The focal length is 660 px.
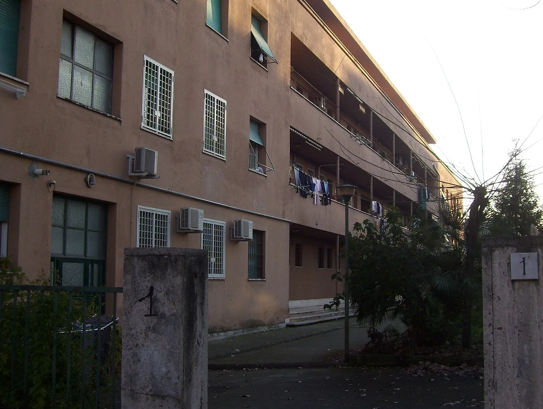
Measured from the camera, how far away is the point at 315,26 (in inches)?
978

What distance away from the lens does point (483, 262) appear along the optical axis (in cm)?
499

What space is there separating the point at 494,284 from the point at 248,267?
571 inches

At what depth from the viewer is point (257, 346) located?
15833mm

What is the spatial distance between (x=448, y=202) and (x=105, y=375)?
970 centimetres

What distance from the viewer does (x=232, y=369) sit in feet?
42.2

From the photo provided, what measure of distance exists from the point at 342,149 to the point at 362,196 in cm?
949

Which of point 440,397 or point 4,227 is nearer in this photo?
point 440,397

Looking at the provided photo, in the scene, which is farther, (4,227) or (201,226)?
(201,226)

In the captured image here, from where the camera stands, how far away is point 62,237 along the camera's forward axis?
1203 cm

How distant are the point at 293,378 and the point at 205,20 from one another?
9.62m

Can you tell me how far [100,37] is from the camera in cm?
1324

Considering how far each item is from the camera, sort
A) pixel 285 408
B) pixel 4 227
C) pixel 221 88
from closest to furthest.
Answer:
pixel 285 408, pixel 4 227, pixel 221 88

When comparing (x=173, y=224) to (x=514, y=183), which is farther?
(x=173, y=224)

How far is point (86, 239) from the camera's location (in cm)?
1266

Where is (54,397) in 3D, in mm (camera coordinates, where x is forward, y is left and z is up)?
(5476, 1755, -1562)

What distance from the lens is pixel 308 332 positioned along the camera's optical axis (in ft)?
64.8

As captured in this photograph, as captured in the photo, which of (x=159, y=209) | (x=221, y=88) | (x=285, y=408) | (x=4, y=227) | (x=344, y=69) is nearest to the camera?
(x=285, y=408)

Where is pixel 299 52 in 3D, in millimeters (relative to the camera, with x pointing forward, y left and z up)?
(24703, -1055, 5685)

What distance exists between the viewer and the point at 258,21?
2068cm

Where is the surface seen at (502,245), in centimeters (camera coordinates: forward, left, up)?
(487, -172, -31)

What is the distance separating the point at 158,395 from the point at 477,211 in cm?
848

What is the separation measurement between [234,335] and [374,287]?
6.55 metres
